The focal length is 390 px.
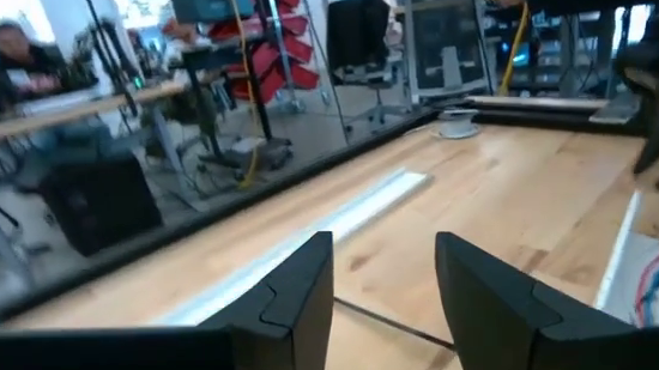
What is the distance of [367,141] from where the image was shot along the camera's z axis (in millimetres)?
681

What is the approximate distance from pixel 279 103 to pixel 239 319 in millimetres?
4227

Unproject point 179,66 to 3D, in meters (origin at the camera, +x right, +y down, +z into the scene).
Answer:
(-1.063, -0.843, 2.803)

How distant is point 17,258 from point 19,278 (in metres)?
0.164

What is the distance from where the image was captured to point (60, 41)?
2.952m

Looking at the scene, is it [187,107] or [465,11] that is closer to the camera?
[465,11]

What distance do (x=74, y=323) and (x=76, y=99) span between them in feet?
7.218

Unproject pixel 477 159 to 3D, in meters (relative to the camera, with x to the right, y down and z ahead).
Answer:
(0.218, -0.037, 0.558)

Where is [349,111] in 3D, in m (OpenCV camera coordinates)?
(0.203, -0.732, 3.886)

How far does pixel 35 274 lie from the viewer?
2204 millimetres

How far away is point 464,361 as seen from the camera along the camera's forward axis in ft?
0.271

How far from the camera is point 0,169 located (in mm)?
2146

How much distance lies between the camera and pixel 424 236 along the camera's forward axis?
0.406 m

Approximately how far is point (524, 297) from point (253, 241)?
1.398ft

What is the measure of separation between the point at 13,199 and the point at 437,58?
8.990ft

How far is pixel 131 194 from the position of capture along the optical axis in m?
2.397

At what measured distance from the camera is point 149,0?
301.0cm

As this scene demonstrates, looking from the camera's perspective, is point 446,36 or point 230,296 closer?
point 230,296

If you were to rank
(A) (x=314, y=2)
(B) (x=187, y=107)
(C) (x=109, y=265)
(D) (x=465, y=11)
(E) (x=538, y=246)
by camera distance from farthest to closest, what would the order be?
(A) (x=314, y=2) → (B) (x=187, y=107) → (D) (x=465, y=11) → (C) (x=109, y=265) → (E) (x=538, y=246)

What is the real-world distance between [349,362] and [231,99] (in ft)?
11.307

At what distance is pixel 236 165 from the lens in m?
3.017

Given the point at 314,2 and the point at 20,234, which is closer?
the point at 20,234

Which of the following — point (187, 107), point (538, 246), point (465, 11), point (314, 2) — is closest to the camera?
point (538, 246)
